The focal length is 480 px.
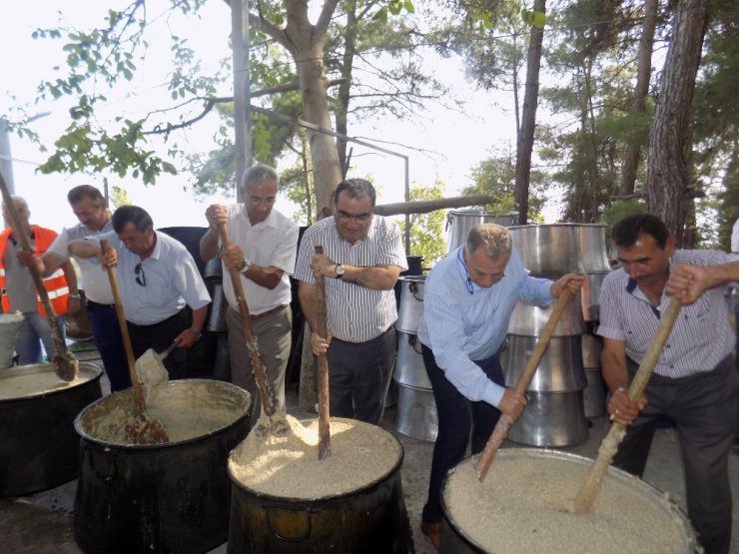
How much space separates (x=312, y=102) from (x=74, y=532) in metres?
4.32

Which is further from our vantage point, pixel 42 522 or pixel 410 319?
pixel 410 319

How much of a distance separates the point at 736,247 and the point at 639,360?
8.86 ft

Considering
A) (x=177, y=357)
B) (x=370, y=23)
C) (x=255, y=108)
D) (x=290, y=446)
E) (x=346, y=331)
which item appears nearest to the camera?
(x=290, y=446)

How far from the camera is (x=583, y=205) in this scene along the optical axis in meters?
12.4

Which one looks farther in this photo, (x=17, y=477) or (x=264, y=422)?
(x=17, y=477)

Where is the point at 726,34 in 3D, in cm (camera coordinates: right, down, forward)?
(470, -320, 636)

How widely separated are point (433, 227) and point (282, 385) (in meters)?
11.4

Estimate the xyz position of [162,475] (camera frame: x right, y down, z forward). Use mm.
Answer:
(-1002, 961, 2332)

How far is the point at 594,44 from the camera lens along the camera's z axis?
10305mm

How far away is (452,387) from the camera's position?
2.51 meters

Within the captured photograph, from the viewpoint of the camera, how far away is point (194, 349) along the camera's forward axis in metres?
4.82

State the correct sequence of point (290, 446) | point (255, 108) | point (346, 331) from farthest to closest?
1. point (255, 108)
2. point (346, 331)
3. point (290, 446)

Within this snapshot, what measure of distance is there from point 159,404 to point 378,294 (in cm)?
155

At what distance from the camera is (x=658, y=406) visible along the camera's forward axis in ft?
7.83

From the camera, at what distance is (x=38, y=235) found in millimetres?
4648

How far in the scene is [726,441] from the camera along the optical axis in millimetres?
2246

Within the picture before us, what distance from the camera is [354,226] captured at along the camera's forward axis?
8.97ft

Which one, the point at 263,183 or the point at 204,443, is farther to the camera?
the point at 263,183

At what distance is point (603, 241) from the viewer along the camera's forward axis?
14.7 feet

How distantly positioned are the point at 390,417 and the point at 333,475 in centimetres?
259

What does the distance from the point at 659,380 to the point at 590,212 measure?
11.1 m

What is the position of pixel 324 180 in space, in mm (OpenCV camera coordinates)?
(-469, -999, 4977)
